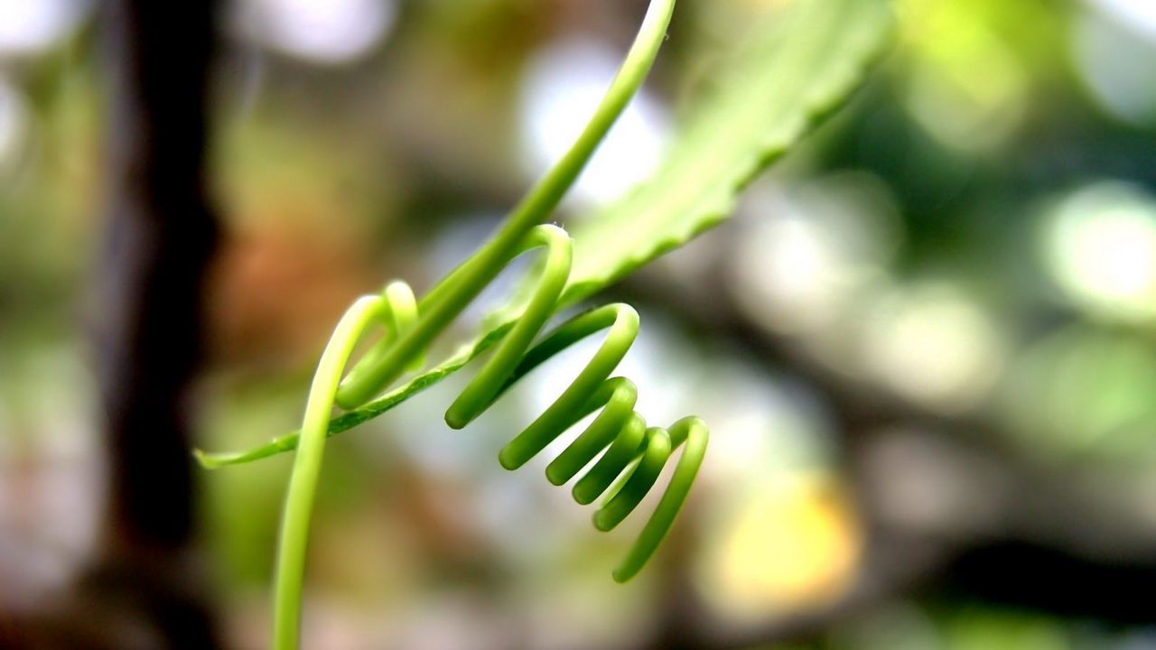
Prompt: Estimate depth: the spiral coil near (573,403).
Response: Depth: 3.9 in.

